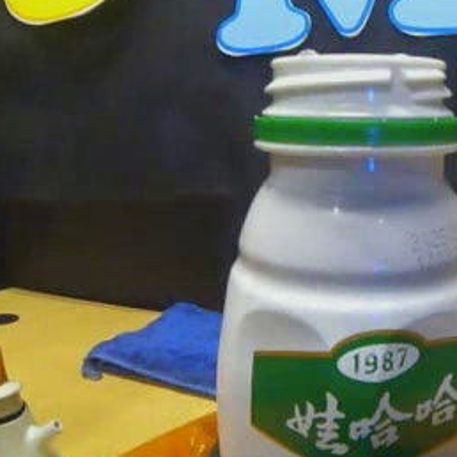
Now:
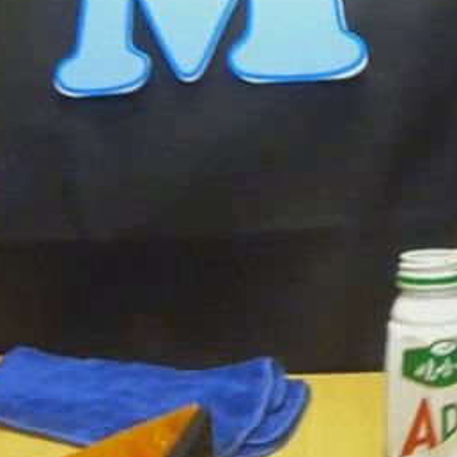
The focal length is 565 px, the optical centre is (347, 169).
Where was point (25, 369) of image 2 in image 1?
[183, 325]
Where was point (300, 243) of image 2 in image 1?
out of view
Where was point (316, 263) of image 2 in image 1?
out of view
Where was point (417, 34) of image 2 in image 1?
out of view
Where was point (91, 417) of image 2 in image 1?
hidden
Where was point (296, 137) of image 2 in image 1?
out of view
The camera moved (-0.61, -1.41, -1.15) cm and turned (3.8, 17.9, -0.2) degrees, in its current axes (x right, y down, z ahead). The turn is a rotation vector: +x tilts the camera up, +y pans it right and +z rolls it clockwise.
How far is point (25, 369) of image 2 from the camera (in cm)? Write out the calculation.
In image 1: (183, 325)
Lens distortion: too large to triangulate
Estimated depth ≈ 49.9 cm
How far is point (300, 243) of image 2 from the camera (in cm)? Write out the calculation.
In image 1: out of view, so can't triangulate
Estimated depth ≈ 60.5 cm
